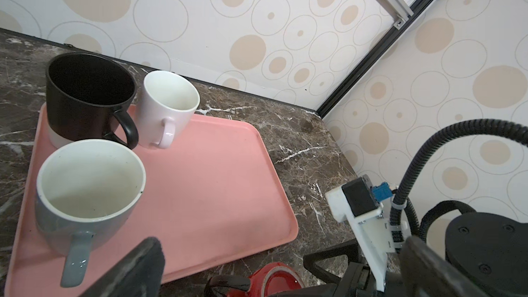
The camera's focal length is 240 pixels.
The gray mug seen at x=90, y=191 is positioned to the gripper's left.
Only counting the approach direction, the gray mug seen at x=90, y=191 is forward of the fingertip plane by 0.144 m.
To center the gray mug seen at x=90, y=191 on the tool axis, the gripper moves 0.217 m to the left and 0.107 m down.
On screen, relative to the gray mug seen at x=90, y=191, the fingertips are lower.
